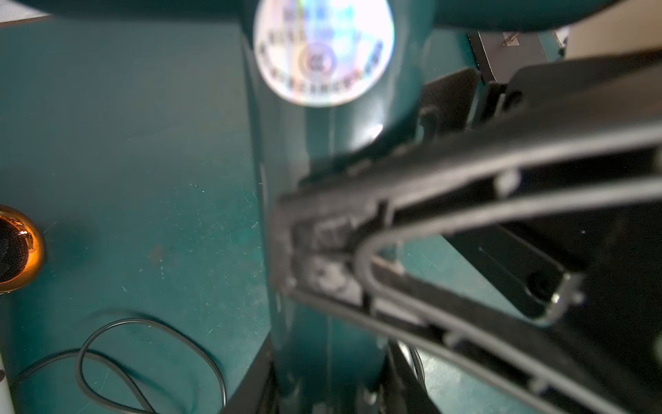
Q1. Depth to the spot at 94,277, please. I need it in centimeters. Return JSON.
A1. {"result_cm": 24.5}

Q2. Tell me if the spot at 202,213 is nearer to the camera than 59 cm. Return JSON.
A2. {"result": true}

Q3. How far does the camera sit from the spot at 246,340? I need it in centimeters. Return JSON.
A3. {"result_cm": 25.9}

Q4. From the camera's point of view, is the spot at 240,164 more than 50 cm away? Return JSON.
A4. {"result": false}

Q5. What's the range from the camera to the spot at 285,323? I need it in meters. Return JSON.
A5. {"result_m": 0.063}

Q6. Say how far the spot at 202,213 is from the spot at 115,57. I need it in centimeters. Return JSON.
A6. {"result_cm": 21.6}

